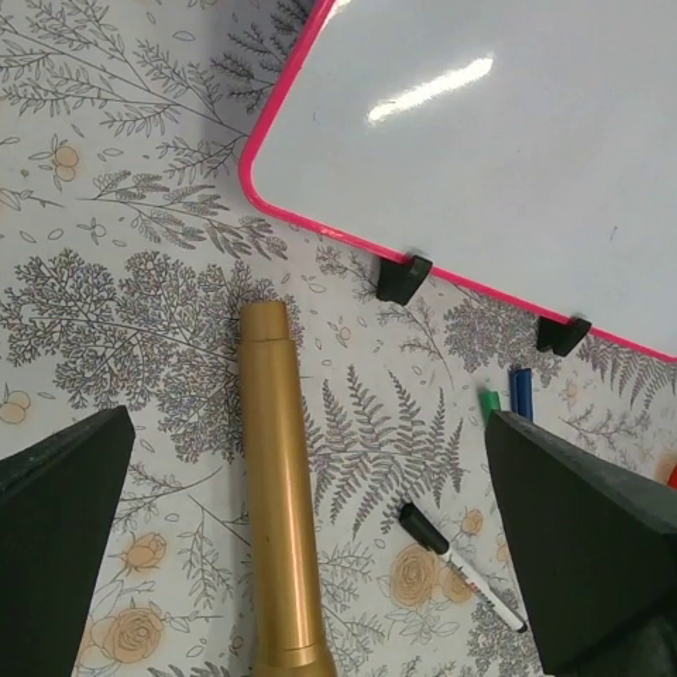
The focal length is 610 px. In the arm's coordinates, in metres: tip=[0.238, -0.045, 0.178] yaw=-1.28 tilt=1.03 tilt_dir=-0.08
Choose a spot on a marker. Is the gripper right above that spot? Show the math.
Marker: at (413, 522)
Going straight down, the gripper lands at: (131, 400)
Offset right in the picture ~ 0.170 m
Offset up in the picture ~ -0.078 m
Picture right, in the arm's axes = (cos(yaw), sin(yaw)) = (cos(-1.28), sin(-1.28)) = (0.287, -0.958)
Picture up, in the arm's axes = (-sin(yaw), cos(yaw)) = (0.958, 0.287)
Move = offset right * picture right + offset up * picture up = 0.170 * (0.287, -0.958) + (-0.078) * (0.958, 0.287) = (-0.026, -0.185) m
New position = tip + move = (0.238, -0.045) + (-0.026, -0.185) = (0.212, -0.230) m
Distance to move = sqrt((-0.026)**2 + (-0.185)**2) = 0.187 m
Lined up (within 0.02 m)? 0.187 >= 0.02, so no
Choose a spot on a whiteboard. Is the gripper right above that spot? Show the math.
Whiteboard: at (617, 154)
Going straight down, the gripper lands at: (131, 400)
Offset right in the picture ~ 0.235 m
Offset up in the picture ~ 0.134 m
Picture right, in the arm's axes = (cos(yaw), sin(yaw)) = (cos(-1.28), sin(-1.28)) = (0.287, -0.958)
Picture up, in the arm's axes = (-sin(yaw), cos(yaw)) = (0.958, 0.287)
Move = offset right * picture right + offset up * picture up = 0.235 * (0.287, -0.958) + 0.134 * (0.958, 0.287) = (0.196, -0.187) m
New position = tip + move = (0.238, -0.045) + (0.196, -0.187) = (0.434, -0.232) m
Distance to move = sqrt(0.196**2 + (-0.187)**2) = 0.271 m
Lined up (within 0.02 m)? 0.271 >= 0.02, so no
